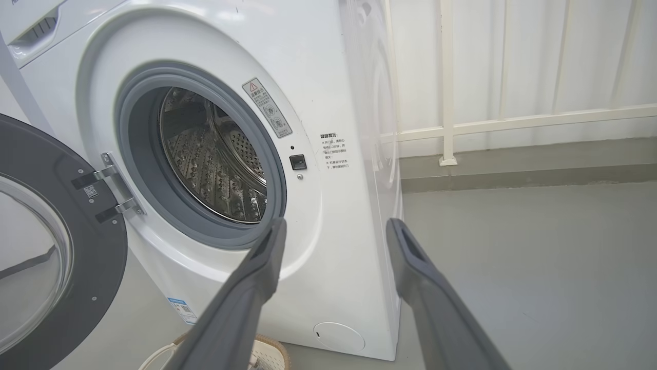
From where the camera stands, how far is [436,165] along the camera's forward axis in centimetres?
108.6

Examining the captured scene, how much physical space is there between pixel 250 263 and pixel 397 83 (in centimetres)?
103.4

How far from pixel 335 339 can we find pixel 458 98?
3.110ft

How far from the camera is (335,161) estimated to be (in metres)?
0.314

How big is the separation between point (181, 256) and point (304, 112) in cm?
45.4

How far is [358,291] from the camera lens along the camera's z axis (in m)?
0.408

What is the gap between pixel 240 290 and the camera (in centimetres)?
7.0

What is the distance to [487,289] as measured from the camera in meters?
0.607

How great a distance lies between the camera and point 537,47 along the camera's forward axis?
83.2 cm

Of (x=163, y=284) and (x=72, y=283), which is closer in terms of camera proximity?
(x=72, y=283)

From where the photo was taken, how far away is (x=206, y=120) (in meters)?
0.730

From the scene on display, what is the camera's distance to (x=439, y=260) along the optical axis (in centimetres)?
72.3

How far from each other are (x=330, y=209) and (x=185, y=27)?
0.978 feet

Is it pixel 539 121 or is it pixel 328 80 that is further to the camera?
pixel 539 121

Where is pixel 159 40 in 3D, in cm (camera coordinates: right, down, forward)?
(-22.5, -19.2, 32.3)

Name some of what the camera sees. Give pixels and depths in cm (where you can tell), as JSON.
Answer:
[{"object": "door", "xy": [45, 246]}, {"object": "white railing", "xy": [513, 123], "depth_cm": 93.2}]

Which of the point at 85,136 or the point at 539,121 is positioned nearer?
the point at 85,136

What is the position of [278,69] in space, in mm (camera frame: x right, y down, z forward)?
(-56, -130, 283)
